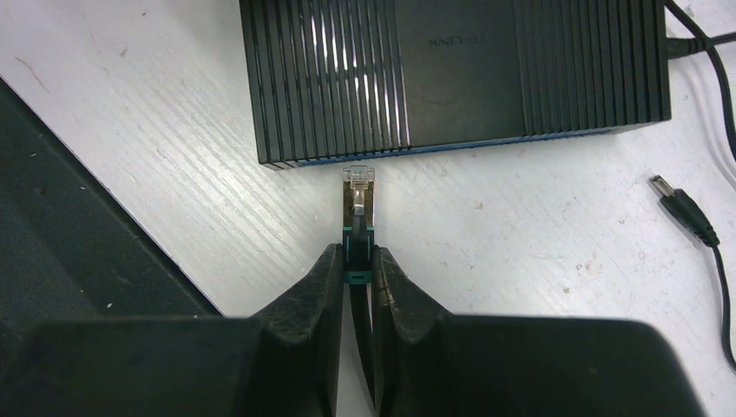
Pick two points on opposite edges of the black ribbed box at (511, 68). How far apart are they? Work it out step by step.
Physical size: about 14.2 cm
Endpoints: (250, 84), (666, 59)
Apparent size = sqrt((666 - 250)^2 + (84 - 59)^2) = 417 px
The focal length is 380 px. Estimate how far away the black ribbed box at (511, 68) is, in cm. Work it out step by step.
Distance = focal length * physical size / apparent size = 380 * 14.2 / 417 = 12.9 cm
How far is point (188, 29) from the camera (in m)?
0.146
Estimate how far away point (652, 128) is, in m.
0.153
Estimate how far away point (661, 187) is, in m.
0.152
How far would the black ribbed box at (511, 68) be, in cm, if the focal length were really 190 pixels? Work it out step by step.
Distance = focal length * physical size / apparent size = 190 * 14.2 / 417 = 6.5 cm
